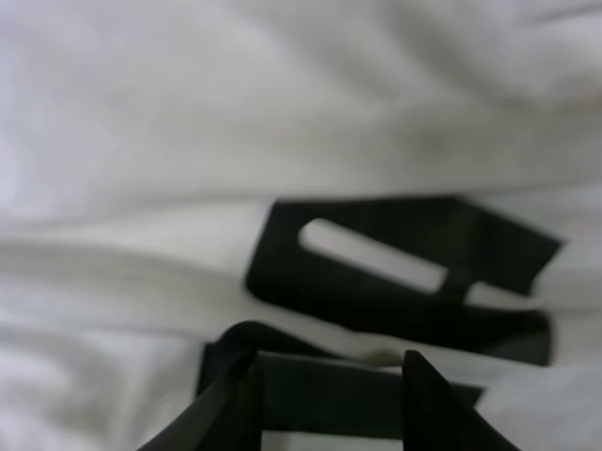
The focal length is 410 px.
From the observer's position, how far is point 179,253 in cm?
10.3

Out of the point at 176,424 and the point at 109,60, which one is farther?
the point at 109,60

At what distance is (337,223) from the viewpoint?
10.8cm

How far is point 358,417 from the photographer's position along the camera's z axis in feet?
0.383

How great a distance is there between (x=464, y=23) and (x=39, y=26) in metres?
0.102

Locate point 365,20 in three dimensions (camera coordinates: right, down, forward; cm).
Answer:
(1.6, -5.2, 10.2)

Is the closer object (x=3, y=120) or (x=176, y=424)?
(x=176, y=424)

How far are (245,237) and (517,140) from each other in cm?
8.2

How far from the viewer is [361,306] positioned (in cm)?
11.3

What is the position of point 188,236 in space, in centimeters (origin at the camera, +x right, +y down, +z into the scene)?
(-2.7, 0.3, 10.3)

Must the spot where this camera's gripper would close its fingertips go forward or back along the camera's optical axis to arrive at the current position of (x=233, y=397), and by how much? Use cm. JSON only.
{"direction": "back", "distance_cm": 2.3}

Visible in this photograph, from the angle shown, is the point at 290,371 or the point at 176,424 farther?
the point at 290,371

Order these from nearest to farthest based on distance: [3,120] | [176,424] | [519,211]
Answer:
[176,424] → [3,120] → [519,211]

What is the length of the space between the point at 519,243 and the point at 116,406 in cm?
12.0

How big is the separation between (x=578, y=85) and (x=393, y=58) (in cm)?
5.9

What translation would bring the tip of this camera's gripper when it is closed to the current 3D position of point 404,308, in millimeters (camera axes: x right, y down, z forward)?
(23, -10, 20)

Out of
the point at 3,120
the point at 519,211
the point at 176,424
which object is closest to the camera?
the point at 176,424

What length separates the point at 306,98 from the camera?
0.335 feet

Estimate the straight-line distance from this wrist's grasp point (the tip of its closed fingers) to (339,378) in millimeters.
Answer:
22

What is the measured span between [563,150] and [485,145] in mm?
27

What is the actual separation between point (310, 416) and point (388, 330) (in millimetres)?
33

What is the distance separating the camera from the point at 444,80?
0.352 ft

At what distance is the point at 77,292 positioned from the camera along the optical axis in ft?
0.328

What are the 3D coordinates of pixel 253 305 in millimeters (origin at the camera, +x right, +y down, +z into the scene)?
(-12, 21, 108)

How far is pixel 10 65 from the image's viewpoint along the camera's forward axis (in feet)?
0.301

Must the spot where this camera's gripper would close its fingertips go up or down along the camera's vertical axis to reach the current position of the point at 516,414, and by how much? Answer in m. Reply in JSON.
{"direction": "down", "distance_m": 0.027}

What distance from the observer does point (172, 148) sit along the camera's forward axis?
99 mm
